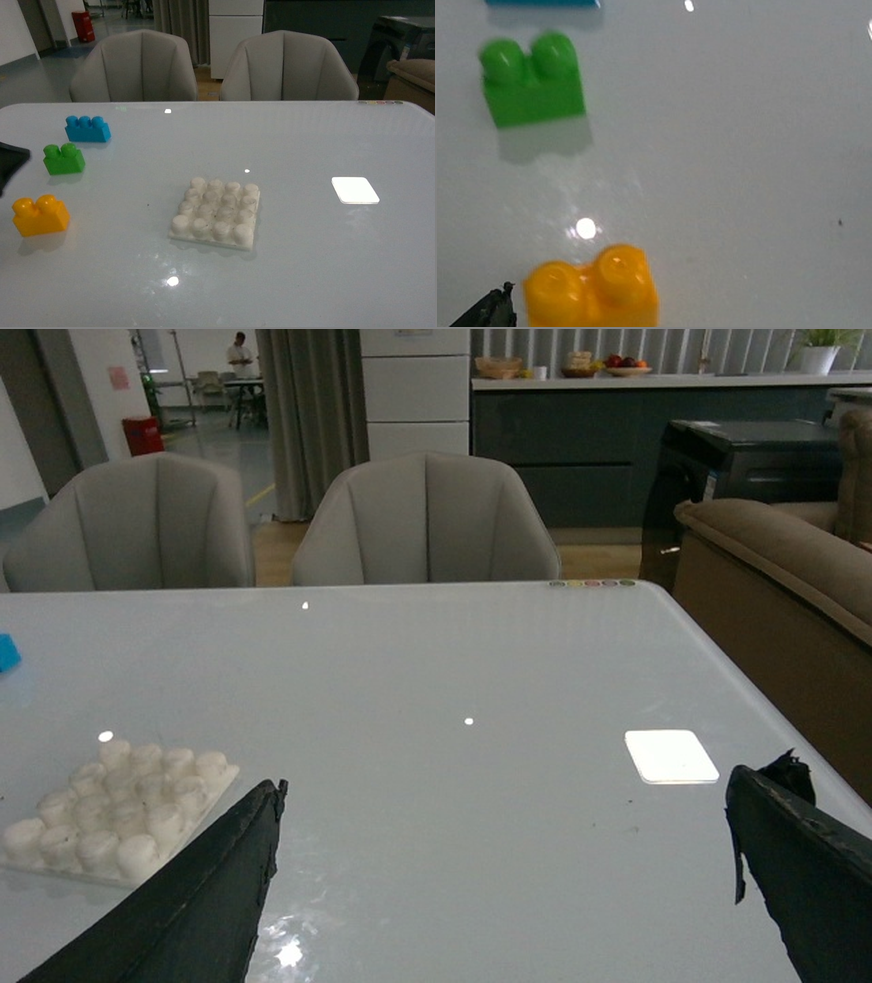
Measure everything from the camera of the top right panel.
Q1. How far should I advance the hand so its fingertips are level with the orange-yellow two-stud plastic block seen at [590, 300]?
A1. 9.9cm

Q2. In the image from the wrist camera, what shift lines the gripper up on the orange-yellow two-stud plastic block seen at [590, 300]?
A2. left 4.1cm, then down 10.1cm

